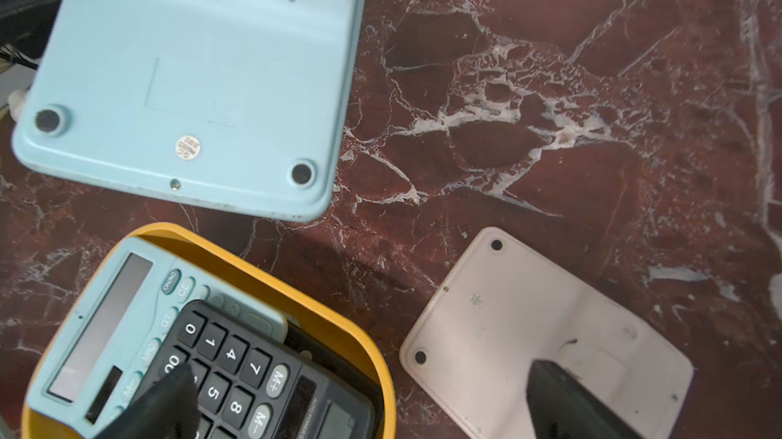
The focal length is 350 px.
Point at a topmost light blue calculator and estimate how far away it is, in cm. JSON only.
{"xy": [188, 103], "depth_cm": 13.4}
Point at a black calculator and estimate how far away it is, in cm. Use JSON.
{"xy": [288, 425], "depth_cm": 20.0}
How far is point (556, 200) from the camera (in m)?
0.274
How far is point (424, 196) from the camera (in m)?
0.300
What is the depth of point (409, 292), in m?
0.274
